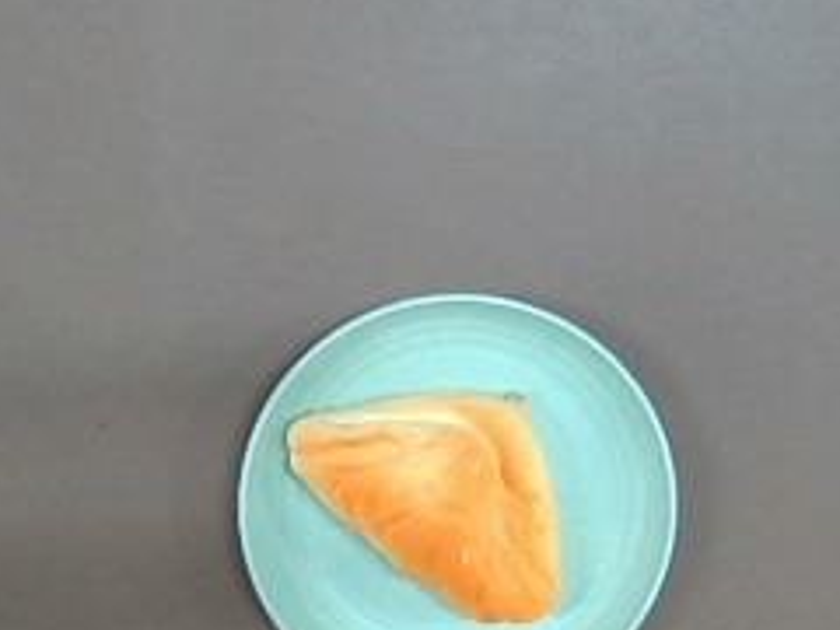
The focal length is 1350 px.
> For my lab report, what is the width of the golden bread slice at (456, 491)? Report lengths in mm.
98 millimeters
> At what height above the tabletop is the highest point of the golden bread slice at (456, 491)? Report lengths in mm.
43 millimeters
